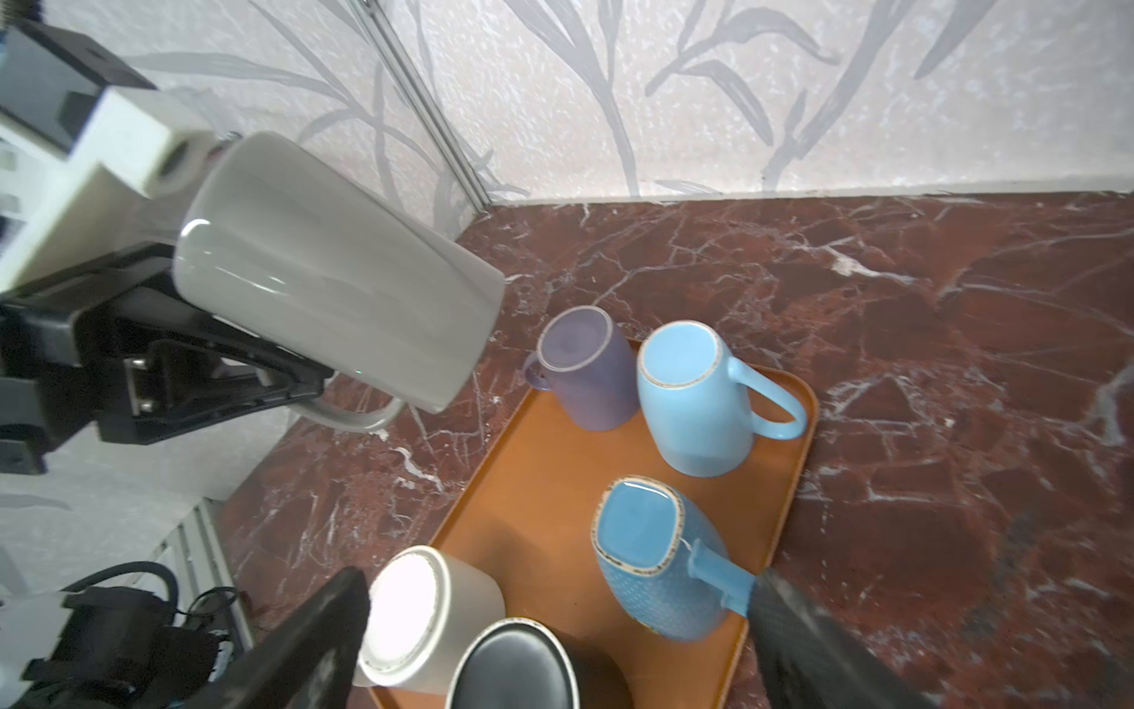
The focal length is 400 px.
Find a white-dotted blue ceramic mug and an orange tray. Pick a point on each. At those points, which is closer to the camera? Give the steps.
White-dotted blue ceramic mug: at (675, 582), depth ≈ 21.2 cm
Orange tray: at (517, 523), depth ≈ 37.7 cm
Comparison: 21.2 < 37.7
Closer to the camera: white-dotted blue ceramic mug
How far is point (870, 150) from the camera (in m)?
0.433
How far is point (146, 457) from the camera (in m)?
0.599
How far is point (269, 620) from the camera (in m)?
0.444
